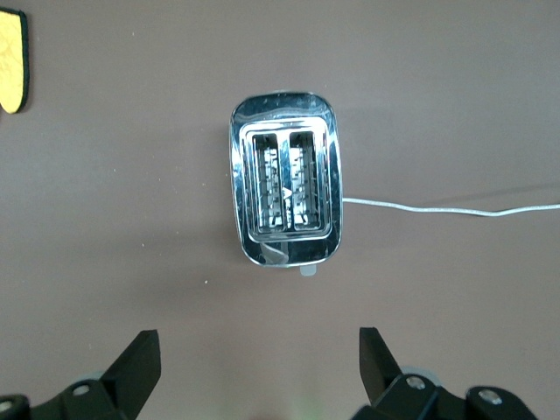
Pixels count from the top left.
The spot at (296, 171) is 15.1 cm above the tabletop.
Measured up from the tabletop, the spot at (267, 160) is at 16.0 cm.
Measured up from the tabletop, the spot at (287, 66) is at 0.0 cm.
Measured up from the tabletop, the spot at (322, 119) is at 17.6 cm.
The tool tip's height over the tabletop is 49.8 cm.
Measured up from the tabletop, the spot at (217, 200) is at 0.0 cm.
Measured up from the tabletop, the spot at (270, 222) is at 16.7 cm.
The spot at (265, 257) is 17.7 cm above the tabletop.
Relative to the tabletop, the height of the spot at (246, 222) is 17.4 cm.
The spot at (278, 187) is 16.6 cm above the tabletop.
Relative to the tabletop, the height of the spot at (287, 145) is 17.8 cm.
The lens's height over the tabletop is 65.4 cm.
